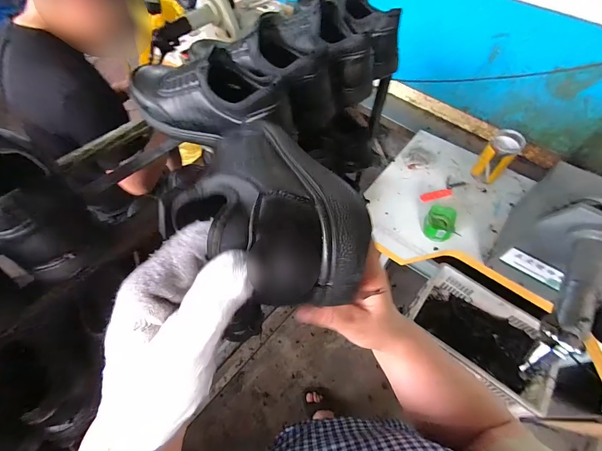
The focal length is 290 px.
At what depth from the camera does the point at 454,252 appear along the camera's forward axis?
34.93 inches

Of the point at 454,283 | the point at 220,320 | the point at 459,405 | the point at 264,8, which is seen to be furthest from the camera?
the point at 454,283

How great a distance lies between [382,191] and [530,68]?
0.732 meters

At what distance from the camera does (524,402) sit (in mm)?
1044

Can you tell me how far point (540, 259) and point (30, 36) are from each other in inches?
52.34

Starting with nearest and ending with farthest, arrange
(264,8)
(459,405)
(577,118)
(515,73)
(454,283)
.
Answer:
(459,405) → (577,118) → (515,73) → (264,8) → (454,283)

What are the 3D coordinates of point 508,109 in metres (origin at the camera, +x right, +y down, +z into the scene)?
(0.850, -0.479, 1.206)

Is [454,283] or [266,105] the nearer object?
[266,105]

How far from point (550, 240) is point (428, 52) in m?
1.028

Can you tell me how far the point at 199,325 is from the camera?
0.476 feet

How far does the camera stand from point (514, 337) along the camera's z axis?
125.6 cm

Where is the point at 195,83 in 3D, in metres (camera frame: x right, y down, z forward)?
(-0.132, -0.178, 0.369)

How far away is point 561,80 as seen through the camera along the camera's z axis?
1.021 meters

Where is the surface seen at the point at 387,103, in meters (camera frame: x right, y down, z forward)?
(0.417, -0.589, 1.420)

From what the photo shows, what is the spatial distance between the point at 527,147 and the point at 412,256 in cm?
77.3

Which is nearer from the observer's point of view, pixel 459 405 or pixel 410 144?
pixel 459 405

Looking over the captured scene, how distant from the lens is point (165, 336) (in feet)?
0.484

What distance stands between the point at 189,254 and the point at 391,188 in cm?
95.2

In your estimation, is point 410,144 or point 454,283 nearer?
point 410,144

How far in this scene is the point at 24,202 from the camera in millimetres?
241

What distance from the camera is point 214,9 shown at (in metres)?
1.095

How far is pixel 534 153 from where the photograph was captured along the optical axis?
1.165 meters

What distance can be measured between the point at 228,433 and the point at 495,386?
1.134m
